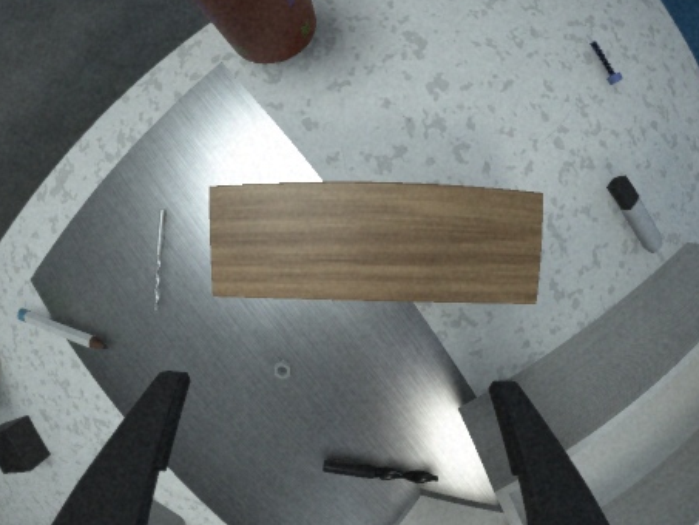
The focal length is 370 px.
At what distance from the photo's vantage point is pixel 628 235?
0.199m

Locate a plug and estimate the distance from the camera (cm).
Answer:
(636, 213), 18.2 cm

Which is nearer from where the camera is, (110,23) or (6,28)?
(6,28)

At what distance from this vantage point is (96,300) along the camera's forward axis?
0.213m

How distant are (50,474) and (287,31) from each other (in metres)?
0.442

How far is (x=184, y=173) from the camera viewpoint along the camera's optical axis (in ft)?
0.659

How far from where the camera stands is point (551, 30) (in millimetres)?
184

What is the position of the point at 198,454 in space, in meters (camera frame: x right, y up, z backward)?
(-0.108, -0.140, -0.225)

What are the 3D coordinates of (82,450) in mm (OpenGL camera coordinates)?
(-235, -164, -233)

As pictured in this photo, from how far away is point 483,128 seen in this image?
19.5 centimetres

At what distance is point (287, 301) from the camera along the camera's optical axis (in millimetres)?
209

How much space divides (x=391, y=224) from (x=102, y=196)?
7.40 inches

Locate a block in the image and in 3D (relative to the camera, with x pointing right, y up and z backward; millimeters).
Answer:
(375, 241), at (12, 9, -167)

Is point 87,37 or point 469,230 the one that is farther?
point 87,37

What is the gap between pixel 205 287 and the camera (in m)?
0.209

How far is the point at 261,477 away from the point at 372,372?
117mm

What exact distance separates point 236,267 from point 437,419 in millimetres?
155

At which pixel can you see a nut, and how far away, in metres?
(283, 374), 0.212 metres

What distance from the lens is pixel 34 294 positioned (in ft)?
0.706

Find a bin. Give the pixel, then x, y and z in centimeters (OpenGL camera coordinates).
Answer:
(668, 422), at (28.0, -12.6, -21.0)
